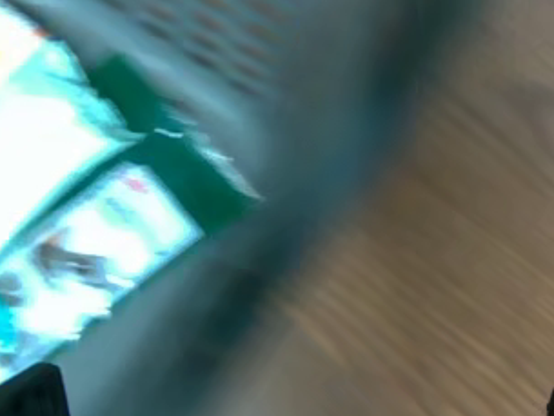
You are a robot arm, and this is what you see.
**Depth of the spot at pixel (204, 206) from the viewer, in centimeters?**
38.4 cm

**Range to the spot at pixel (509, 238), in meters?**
0.432 m

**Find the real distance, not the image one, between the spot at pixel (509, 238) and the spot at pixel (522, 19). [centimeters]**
18.4 cm

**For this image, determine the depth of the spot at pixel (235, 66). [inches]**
14.7 in

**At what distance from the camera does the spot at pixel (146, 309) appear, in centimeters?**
36.8 cm

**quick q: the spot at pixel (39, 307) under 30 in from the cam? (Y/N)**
Y

